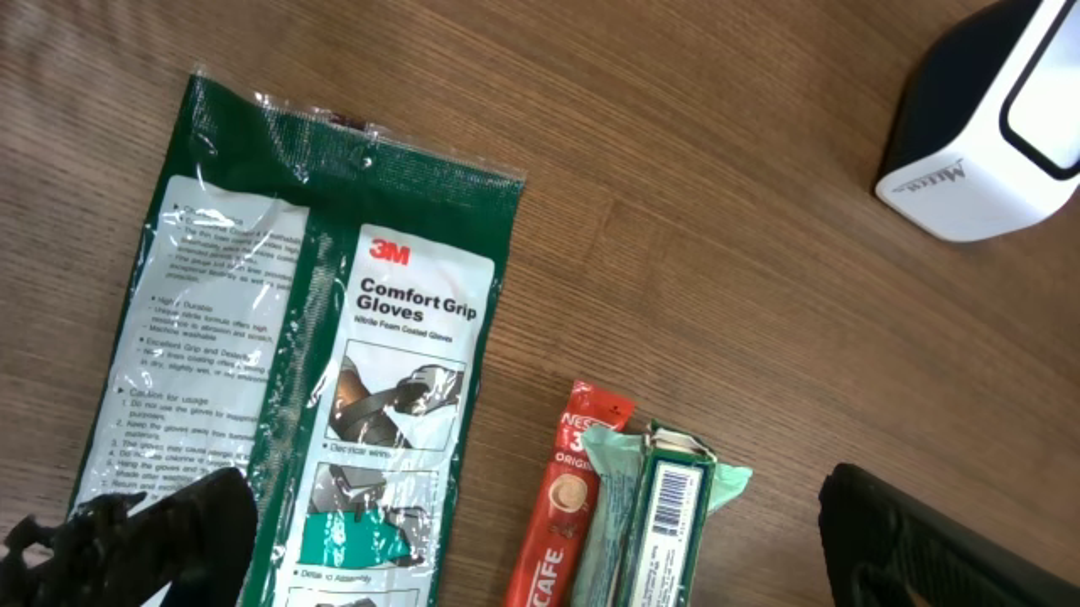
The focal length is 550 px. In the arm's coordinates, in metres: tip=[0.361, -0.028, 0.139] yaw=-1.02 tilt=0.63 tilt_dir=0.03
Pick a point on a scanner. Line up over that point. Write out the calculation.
Scanner: pixel (989, 127)
Spot straight below the gripper: (423, 410)
Error right in the picture: about 0.281 m
Error up in the picture: about 0.143 m
Picture right, in the arm's axes = (cos(yaw), sin(yaw)) = (cos(-1.02), sin(-1.02)) = (0.523, -0.852)
Picture up, in the arm's axes = (-sin(yaw), cos(yaw)) = (0.852, 0.523)
Move = error right * picture right + error up * picture up = 0.281 * (0.523, -0.852) + 0.143 * (0.852, 0.523) = (0.269, -0.165) m
Target = tip + move = (0.361, -0.028) + (0.269, -0.165) = (0.630, -0.193) m
Distance to move = sqrt(0.269^2 + (-0.165)^2) = 0.316 m
Lined up already (within 0.02 m)? 0.316 >= 0.02, so no
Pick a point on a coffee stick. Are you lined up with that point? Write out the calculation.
Coffee stick: pixel (564, 516)
Spot straight below the gripper: (423, 410)
Error right in the picture: about 0.066 m
Error up in the picture: about -0.051 m
Picture right, in the arm's axes = (cos(yaw), sin(yaw)) = (cos(-1.02), sin(-1.02)) = (0.523, -0.852)
Picture up, in the arm's axes = (-sin(yaw), cos(yaw)) = (0.852, 0.523)
Move = error right * picture right + error up * picture up = 0.066 * (0.523, -0.852) + (-0.051) * (0.852, 0.523) = (-0.009, -0.083) m
Target = tip + move = (0.361, -0.028) + (-0.009, -0.083) = (0.352, -0.111) m
Distance to move = sqrt((-0.009)^2 + (-0.083)^2) = 0.083 m
Lined up (within 0.02 m)? 0.083 >= 0.02, so no
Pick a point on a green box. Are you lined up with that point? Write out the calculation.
Green box: pixel (658, 523)
Spot straight below the gripper: (423, 410)
Error right in the picture: about 0.081 m
Error up in the picture: about -0.039 m
Picture right, in the arm's axes = (cos(yaw), sin(yaw)) = (cos(-1.02), sin(-1.02)) = (0.523, -0.852)
Picture up, in the arm's axes = (-sin(yaw), cos(yaw)) = (0.852, 0.523)
Move = error right * picture right + error up * picture up = 0.081 * (0.523, -0.852) + (-0.039) * (0.852, 0.523) = (0.009, -0.089) m
Target = tip + move = (0.361, -0.028) + (0.009, -0.089) = (0.370, -0.117) m
Distance to move = sqrt(0.009^2 + (-0.089)^2) = 0.089 m
Lined up (within 0.02 m)? 0.089 >= 0.02, so no
